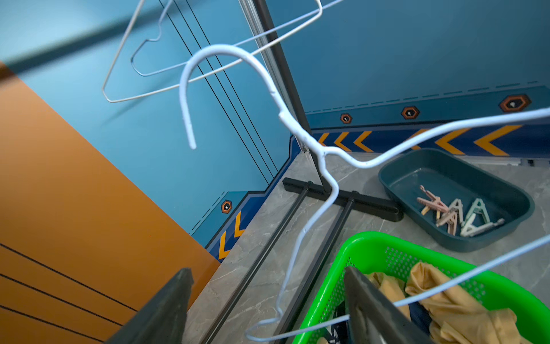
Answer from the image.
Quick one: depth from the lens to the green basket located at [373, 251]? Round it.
40cm
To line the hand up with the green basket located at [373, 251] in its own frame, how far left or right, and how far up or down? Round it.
Right by 22cm / down by 23cm
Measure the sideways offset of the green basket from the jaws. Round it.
Right by 22cm
